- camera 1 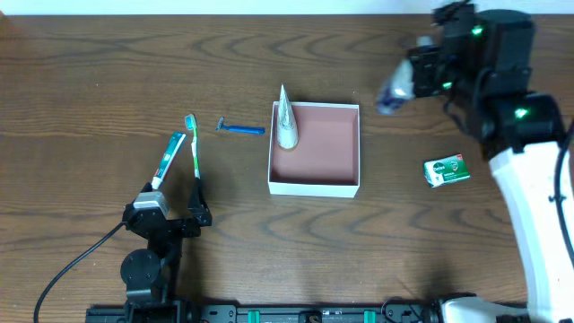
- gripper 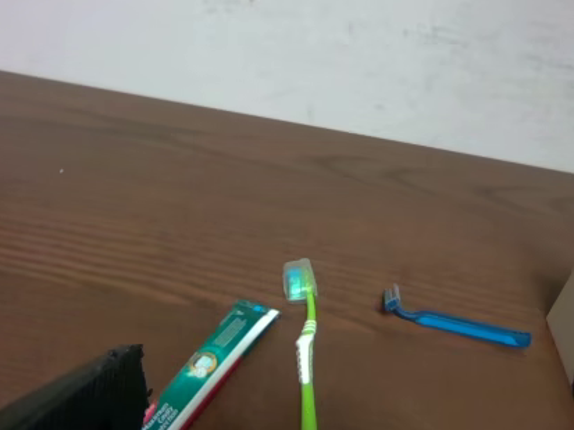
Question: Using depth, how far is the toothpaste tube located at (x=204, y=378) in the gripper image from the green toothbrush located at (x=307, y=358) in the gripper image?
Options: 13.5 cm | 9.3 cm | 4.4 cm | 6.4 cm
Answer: 6.4 cm

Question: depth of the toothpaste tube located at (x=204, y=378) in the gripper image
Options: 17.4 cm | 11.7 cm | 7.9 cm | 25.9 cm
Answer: 25.9 cm

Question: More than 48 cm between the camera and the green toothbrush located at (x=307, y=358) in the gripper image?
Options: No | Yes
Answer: No

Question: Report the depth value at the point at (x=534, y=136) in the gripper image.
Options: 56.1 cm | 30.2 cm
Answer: 56.1 cm

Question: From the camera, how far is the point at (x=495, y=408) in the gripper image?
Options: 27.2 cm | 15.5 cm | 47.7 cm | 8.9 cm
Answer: 27.2 cm

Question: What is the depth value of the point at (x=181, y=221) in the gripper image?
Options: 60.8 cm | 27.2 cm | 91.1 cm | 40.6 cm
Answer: 40.6 cm

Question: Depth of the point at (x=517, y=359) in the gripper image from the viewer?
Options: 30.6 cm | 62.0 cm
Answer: 30.6 cm

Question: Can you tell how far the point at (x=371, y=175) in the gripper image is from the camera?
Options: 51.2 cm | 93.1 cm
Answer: 51.2 cm

